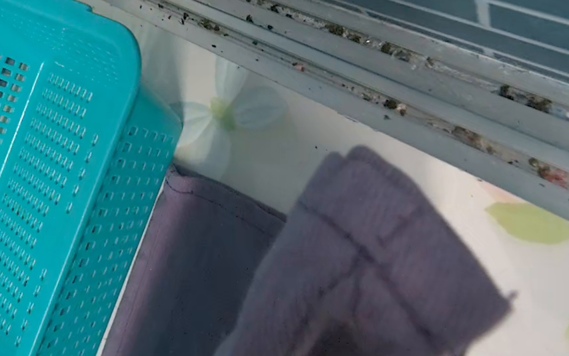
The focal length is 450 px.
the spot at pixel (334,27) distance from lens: 35.3 centimeters.
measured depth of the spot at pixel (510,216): 26.8 centimeters.
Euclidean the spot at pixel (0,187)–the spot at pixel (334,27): 35.9 centimeters.
